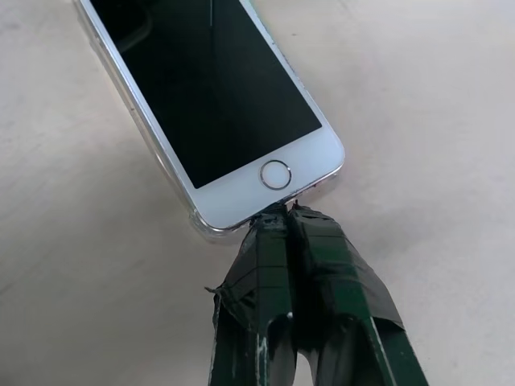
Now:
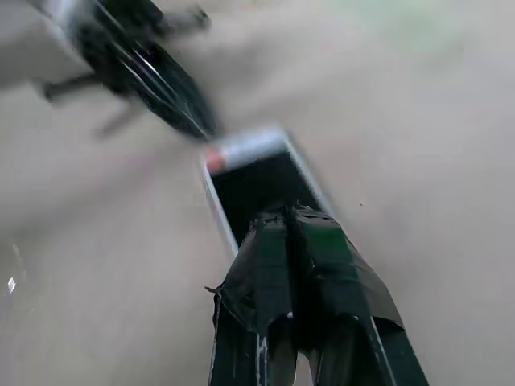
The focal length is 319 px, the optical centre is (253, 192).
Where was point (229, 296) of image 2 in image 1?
on the gripper
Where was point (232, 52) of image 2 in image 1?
out of view
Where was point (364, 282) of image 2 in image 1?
on the gripper
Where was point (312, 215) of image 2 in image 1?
on the gripper
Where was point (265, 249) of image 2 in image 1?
on the gripper
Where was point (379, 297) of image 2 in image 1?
on the gripper
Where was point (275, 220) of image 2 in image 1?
on the gripper
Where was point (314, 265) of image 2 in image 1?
on the gripper
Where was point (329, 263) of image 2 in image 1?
on the gripper
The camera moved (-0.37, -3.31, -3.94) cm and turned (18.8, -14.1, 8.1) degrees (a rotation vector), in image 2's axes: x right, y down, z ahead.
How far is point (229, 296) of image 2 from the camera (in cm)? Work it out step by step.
Same point in image 1: it moves with the camera, so can't triangulate
Depth by eye ≈ 6.3 cm
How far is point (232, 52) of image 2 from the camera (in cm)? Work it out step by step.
Same point in image 1: out of view, so can't triangulate
Depth by eye ≈ 23.8 cm
